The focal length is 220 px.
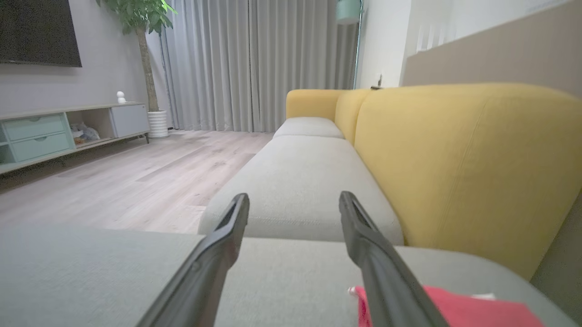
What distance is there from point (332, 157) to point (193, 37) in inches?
138.26

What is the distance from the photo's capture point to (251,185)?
0.708m

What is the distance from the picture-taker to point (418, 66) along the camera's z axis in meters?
1.328

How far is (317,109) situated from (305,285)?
8.542ft

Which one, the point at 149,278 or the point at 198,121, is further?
the point at 198,121

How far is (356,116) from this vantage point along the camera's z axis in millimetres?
1546

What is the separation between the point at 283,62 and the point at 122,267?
3561 millimetres

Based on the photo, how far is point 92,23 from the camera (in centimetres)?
226.8

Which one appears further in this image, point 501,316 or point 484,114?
point 484,114

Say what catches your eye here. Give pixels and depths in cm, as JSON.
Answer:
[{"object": "garment", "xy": [459, 308], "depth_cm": 21.6}]

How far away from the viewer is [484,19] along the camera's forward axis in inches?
44.22

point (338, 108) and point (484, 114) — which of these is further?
point (338, 108)

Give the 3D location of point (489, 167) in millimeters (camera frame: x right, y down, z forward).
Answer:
(406, -28, 444)

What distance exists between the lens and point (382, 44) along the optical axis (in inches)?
79.15

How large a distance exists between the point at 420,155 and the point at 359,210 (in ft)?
1.957

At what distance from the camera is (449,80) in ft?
3.310

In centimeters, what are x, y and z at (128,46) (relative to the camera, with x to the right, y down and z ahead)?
(-208.1, -173.8, 278.1)

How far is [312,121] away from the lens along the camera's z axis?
2.221 meters
